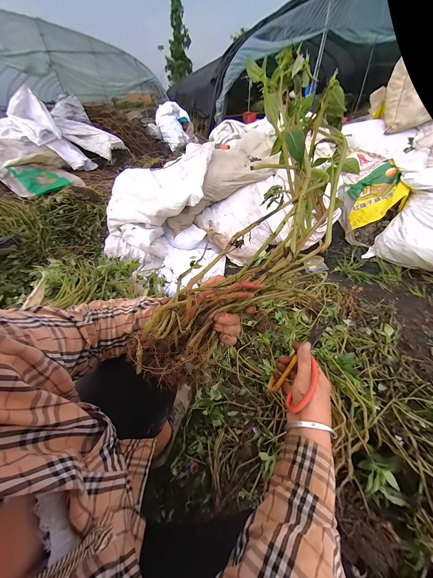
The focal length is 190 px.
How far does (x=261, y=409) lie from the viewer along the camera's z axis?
2.060 ft

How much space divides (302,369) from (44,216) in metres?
2.055

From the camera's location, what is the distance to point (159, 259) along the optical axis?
1136mm

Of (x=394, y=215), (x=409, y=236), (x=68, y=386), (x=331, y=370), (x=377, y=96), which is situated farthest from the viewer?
(x=377, y=96)

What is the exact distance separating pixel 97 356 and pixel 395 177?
164.3cm

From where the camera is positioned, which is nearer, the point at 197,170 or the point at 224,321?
the point at 224,321

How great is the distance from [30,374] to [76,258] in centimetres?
91.4

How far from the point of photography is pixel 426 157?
3.347ft

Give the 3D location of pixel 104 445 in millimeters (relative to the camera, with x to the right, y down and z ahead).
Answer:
(-132, 184, 225)

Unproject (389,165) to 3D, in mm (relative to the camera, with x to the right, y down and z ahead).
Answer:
(1014, -722, 1124)

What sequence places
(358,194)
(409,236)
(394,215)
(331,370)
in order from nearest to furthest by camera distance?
(331,370) < (409,236) < (394,215) < (358,194)

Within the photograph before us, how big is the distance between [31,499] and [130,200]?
4.212 ft

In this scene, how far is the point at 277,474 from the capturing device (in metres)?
0.230

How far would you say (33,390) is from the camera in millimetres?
182

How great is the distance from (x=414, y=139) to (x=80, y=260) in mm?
2200

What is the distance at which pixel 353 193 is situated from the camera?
1.240m

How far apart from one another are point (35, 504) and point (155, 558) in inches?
10.38

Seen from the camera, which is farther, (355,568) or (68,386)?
(355,568)

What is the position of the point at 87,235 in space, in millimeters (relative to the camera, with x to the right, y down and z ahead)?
(-1081, -447, 1609)

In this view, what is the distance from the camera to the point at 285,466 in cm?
23.1

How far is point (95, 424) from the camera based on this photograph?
0.229 m

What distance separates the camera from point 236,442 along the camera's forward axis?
580 millimetres

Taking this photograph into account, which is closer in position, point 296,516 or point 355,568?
point 296,516
